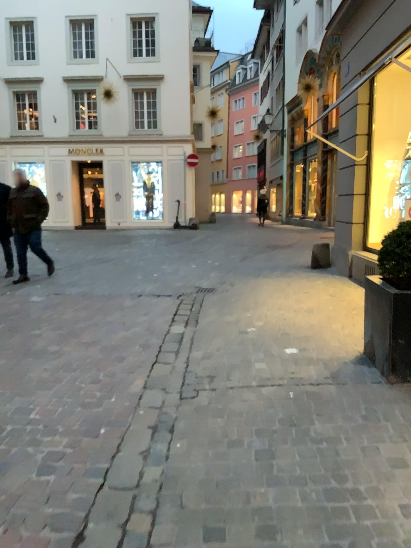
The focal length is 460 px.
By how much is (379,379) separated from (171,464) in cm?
152

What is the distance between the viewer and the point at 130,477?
2.07 m

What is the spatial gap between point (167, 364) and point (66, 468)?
1.38m

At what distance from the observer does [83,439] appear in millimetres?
2367

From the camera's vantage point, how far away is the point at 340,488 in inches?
76.2

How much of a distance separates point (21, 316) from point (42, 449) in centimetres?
266

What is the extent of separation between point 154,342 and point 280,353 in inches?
42.3

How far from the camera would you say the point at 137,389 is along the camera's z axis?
2979 mm

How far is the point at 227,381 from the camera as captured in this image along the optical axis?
307cm

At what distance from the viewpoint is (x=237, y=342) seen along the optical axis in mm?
3844

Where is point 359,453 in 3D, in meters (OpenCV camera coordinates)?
(0.74, 0.88, 2.17)

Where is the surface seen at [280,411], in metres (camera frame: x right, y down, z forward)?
(0.43, 0.82, 2.62)

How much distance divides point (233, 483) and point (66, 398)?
1294 millimetres

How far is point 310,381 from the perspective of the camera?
118 inches

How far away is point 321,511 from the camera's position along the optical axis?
1.80m

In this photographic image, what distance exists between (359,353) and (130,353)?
69.4 inches

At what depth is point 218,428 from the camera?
247 cm

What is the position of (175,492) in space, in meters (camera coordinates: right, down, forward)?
(-0.12, 0.96, 1.96)
